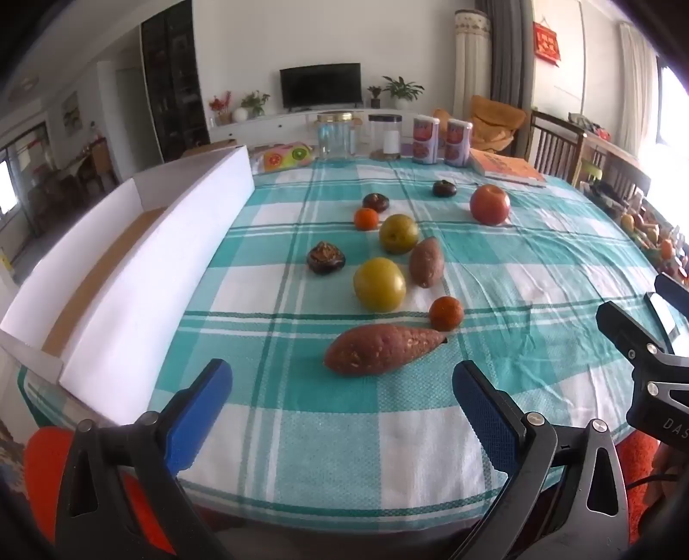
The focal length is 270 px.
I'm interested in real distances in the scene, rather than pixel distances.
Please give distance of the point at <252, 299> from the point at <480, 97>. 2.748 metres
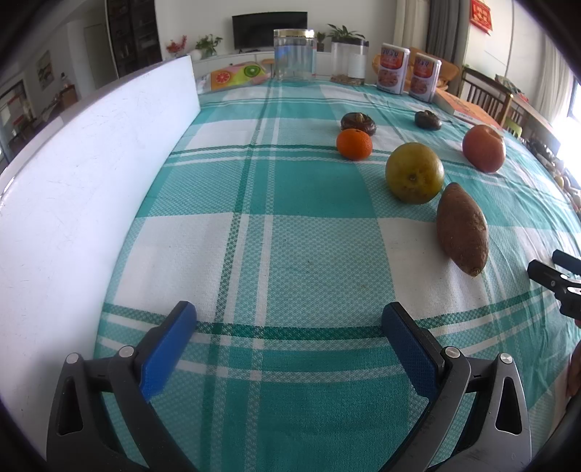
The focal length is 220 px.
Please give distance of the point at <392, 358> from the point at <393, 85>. 0.512 metres
